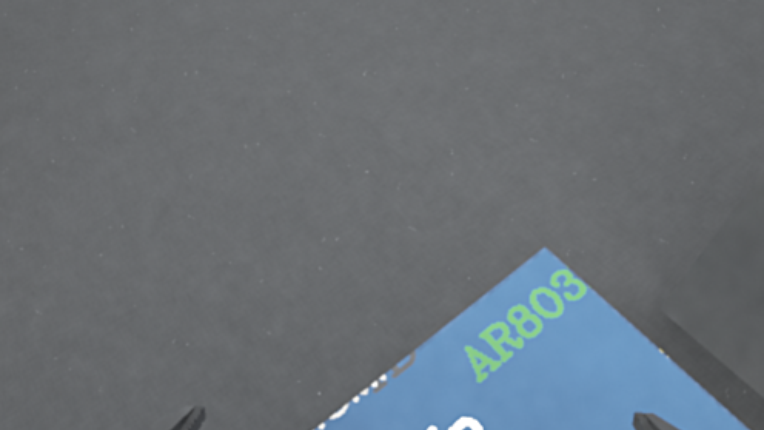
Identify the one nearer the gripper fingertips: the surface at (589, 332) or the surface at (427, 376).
The surface at (427, 376).
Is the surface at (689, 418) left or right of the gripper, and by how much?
8.2 centimeters right.
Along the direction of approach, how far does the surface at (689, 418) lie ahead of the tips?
Roughly 2.1 centimeters.
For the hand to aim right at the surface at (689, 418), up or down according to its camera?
Down.
